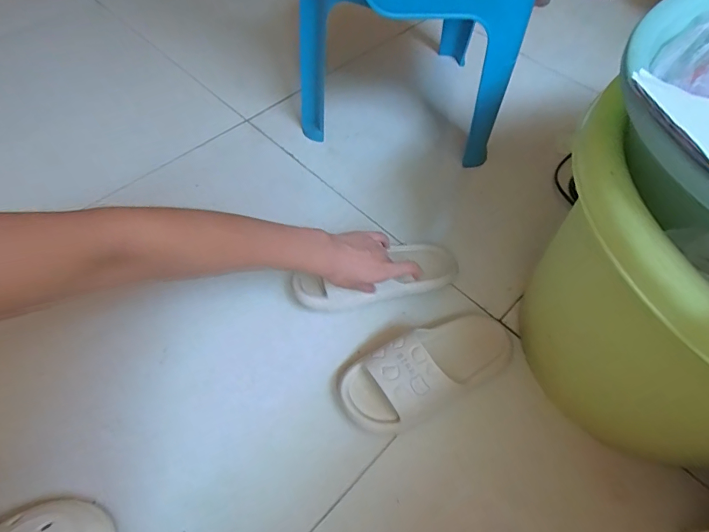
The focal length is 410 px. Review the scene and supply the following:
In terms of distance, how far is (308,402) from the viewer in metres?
0.538

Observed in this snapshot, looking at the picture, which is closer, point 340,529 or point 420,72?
point 340,529

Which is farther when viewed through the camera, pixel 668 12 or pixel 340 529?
pixel 340 529

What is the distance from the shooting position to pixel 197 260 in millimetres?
330

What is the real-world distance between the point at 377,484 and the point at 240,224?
13.45 inches

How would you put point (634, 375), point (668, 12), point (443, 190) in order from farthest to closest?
1. point (443, 190)
2. point (634, 375)
3. point (668, 12)

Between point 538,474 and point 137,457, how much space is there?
0.491m

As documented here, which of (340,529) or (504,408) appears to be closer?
(340,529)

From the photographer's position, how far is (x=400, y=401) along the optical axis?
49.3cm

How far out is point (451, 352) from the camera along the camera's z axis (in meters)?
0.545

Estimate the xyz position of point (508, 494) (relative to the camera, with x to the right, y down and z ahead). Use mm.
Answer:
(188, 279, 506)

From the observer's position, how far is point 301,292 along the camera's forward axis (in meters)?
0.561

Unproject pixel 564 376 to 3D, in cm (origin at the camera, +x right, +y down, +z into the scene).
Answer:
(27.7, 14.6, 54.7)

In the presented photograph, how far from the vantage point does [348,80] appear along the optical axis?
36.26 inches

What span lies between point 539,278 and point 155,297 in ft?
1.796

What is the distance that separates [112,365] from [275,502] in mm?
284

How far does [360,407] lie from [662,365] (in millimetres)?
359

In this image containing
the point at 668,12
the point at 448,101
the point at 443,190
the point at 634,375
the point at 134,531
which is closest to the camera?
the point at 668,12

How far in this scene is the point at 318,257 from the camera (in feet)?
1.376

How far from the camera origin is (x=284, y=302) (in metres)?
0.600

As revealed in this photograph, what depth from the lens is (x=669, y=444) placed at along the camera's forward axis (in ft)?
1.602

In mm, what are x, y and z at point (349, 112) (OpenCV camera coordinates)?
(-10, -306, 828)

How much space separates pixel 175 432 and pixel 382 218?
44.5 centimetres
